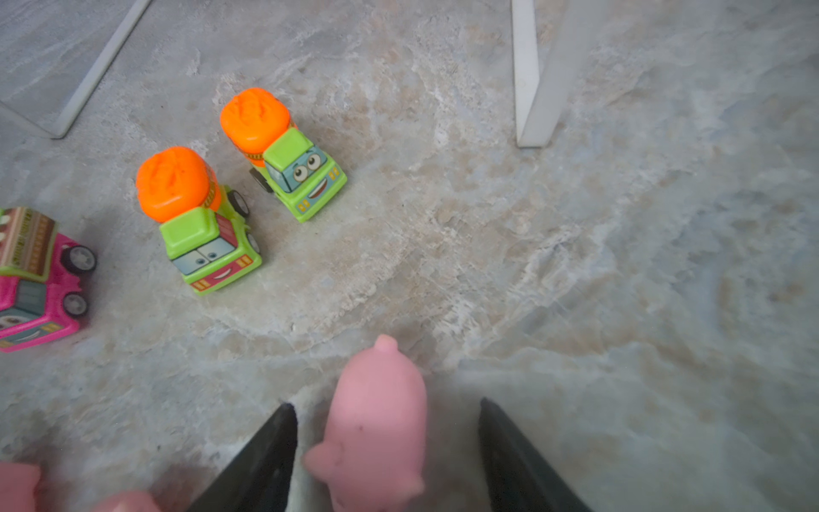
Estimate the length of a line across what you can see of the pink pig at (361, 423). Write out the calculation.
Physical span ≈ 2.9 cm
Edges: (327, 422), (425, 425)
Span in the image = sqrt((425 - 327)^2 + (425 - 422)^2) = 98 px
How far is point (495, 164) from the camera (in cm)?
13.5
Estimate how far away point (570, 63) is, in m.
0.096
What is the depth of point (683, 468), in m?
0.088
